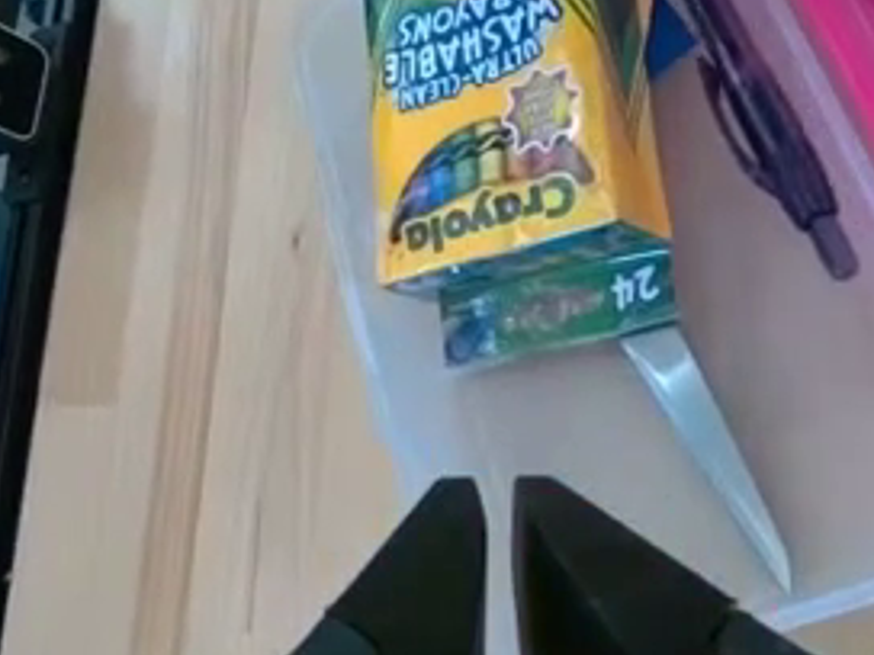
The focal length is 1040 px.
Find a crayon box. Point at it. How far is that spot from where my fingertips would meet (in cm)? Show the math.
Where the fingertips would meet: pixel (511, 526), depth: about 10.9 cm
Crayon box: pixel (506, 1), depth: about 26.5 cm
Forward = object depth - fingertip depth = 26.5 - 10.9 = 15.6 cm
Right of the fingertips: about 1.4 cm
Down from the fingertips: about -10.7 cm
Straight-line distance = sqrt(forward^2 + right^2 + down^2) = sqrt(15.6^2 + 1.4^2 + (-10.7)^2) = 19.0 cm
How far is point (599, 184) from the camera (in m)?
0.242
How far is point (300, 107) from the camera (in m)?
0.361
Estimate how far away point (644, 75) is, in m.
0.271
